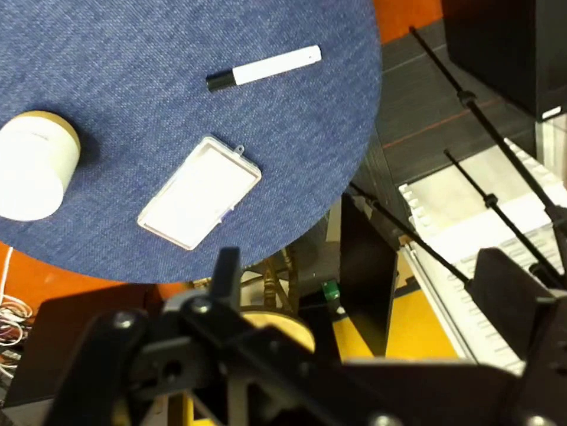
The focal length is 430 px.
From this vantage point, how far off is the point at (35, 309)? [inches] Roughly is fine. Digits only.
67

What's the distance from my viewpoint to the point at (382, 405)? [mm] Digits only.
74

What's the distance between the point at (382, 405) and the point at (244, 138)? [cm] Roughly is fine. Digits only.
53

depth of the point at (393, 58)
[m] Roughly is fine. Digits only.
1.41

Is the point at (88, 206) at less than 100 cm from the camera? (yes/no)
yes

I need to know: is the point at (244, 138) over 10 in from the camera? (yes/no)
yes

